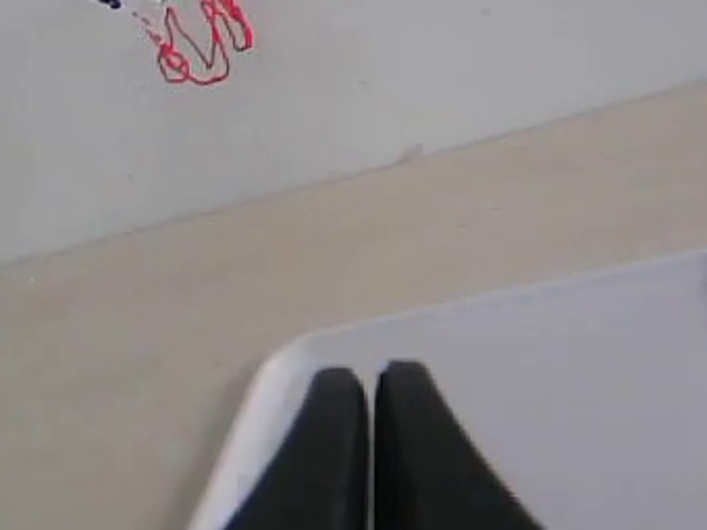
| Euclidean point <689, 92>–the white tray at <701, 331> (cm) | 26 |
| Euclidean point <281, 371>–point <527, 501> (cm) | 18 |
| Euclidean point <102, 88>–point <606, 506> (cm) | 50 |
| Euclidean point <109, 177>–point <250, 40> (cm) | 17 |
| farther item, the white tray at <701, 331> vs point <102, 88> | point <102, 88> |
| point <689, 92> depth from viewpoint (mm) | 669 |
